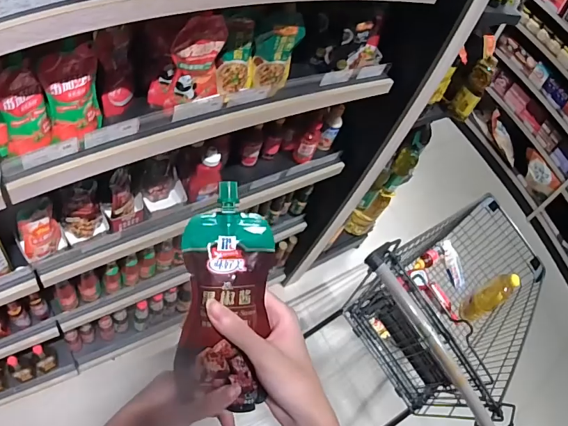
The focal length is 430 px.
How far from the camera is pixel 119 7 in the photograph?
1.390 feet

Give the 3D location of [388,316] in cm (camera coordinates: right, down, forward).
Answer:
(30.9, 28.4, 118.6)

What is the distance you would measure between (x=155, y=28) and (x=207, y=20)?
0.305ft

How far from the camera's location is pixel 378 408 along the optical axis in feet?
5.683

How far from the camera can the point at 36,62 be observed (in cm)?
49.2

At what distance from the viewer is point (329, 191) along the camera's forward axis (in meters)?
1.417

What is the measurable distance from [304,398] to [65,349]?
1252mm

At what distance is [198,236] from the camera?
0.351 metres

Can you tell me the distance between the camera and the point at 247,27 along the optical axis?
69.2cm

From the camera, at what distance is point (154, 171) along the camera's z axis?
93.7cm

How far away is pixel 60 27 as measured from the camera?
39.7cm

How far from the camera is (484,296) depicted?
1426mm

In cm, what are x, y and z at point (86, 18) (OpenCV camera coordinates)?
(-20.3, -22.4, 40.6)

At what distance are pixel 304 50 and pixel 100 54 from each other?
501mm

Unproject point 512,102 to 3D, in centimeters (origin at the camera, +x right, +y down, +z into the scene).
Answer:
(187.3, -88.7, 299.1)
